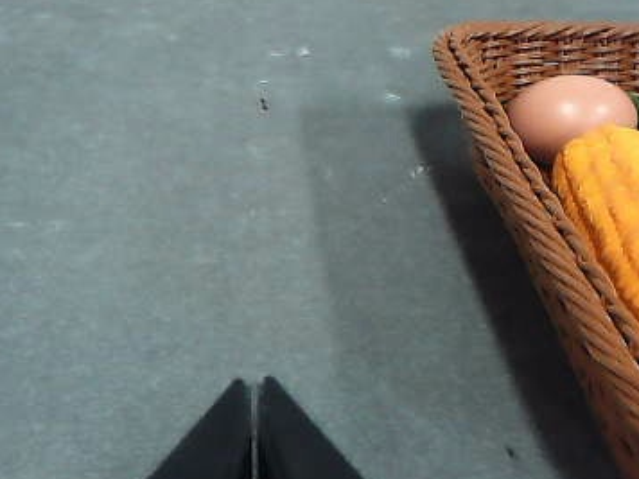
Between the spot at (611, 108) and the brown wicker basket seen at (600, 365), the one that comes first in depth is the brown wicker basket seen at (600, 365).
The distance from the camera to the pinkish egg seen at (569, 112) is 391 millimeters.
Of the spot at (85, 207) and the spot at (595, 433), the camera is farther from the spot at (85, 207).
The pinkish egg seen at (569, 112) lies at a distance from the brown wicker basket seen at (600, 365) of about 193 millimeters.
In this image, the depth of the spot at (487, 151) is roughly 321 millimeters.
